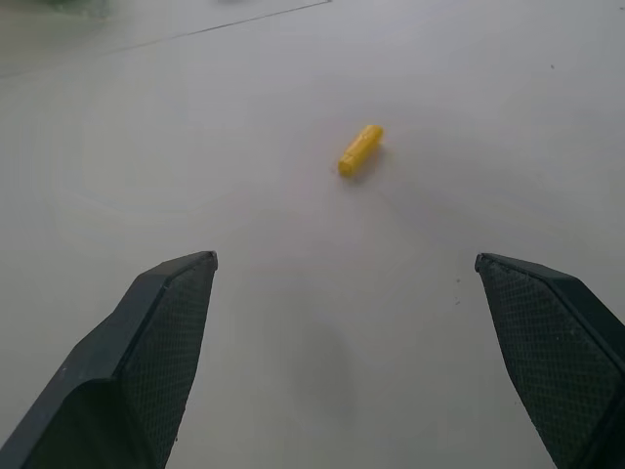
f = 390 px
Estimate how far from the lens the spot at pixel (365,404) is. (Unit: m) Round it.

0.12

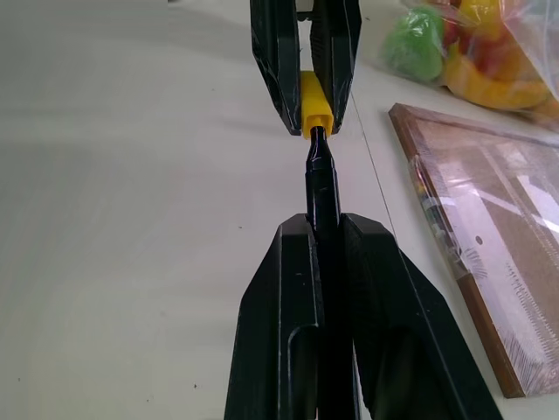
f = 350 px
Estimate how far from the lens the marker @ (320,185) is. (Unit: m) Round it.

0.10

